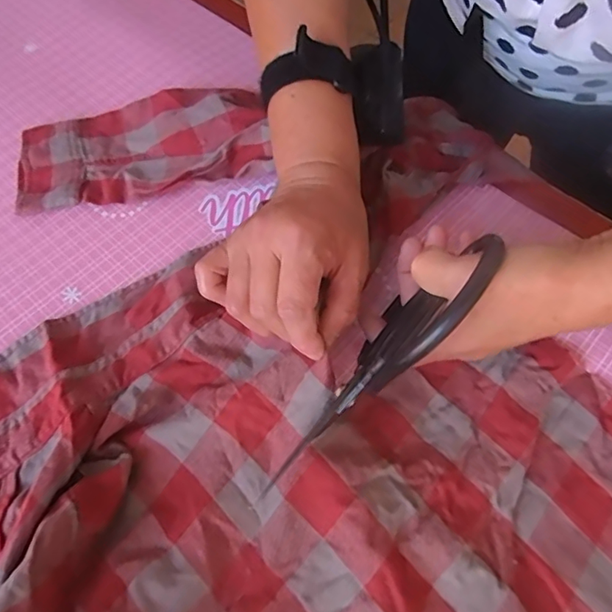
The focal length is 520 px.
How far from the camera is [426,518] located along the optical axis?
0.318 metres

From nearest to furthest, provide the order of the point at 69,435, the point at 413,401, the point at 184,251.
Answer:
the point at 69,435 < the point at 413,401 < the point at 184,251

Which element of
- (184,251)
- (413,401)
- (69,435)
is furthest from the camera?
(184,251)

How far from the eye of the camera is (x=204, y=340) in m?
0.354

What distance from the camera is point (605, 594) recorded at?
0.306m

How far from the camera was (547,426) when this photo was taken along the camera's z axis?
1.140 feet

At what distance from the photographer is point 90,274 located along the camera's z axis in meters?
0.404

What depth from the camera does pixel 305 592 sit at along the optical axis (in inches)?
12.08

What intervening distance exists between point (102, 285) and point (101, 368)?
0.236 feet

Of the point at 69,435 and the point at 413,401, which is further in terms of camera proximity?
the point at 413,401

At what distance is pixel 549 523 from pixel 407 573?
92mm

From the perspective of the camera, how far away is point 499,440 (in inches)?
13.48

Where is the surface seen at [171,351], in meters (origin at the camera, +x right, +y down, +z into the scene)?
(-0.090, 0.030, 0.358)

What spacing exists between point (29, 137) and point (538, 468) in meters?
0.486

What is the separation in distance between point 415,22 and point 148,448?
51.2cm

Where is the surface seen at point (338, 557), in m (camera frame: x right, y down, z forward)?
(0.018, 0.140, 0.308)

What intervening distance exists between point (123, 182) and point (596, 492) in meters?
0.409

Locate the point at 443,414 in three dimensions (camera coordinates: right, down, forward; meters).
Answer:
(0.091, 0.071, 0.353)

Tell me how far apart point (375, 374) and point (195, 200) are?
0.232 m

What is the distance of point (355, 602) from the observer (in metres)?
0.300

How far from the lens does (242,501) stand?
0.315 metres

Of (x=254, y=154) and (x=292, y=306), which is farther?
(x=254, y=154)
